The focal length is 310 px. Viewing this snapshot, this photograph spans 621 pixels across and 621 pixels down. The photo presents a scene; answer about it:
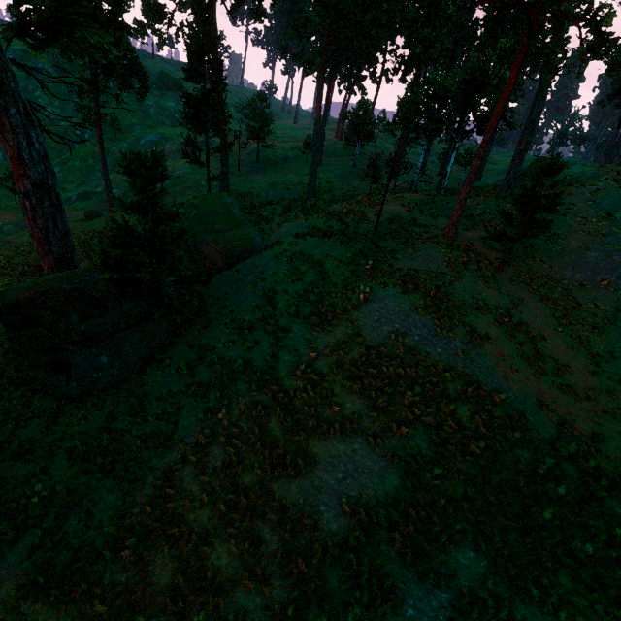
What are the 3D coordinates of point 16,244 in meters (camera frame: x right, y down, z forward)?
(-27.49, -6.22, 29.08)

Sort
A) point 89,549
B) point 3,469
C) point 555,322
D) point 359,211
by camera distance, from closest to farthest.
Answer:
point 89,549 < point 3,469 < point 555,322 < point 359,211

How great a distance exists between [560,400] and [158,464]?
49.6 feet

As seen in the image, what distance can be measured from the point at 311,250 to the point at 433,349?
9686 millimetres

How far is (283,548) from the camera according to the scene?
27.1 ft

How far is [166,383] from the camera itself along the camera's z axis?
13.2 metres

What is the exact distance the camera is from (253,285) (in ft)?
57.7

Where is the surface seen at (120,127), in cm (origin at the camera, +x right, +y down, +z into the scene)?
(-3165, -3052, 5181)

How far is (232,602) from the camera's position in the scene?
24.8ft

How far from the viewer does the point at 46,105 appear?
53875mm

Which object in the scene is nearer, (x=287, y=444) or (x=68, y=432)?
(x=287, y=444)

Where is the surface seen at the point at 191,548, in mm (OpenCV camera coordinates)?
(-3233, 6479, 8445)

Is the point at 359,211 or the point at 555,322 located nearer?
the point at 555,322

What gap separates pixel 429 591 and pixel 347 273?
12625mm

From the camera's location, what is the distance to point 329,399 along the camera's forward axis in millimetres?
10820

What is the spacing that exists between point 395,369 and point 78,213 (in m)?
40.0

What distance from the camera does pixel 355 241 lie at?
18.9 meters

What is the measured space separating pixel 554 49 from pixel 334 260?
49.5ft

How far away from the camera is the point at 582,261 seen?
19.1m

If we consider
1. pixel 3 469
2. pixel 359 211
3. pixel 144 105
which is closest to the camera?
pixel 3 469

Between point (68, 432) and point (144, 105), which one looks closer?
point (68, 432)

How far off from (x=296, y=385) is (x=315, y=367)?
1.05 meters

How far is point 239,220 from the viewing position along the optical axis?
2200cm
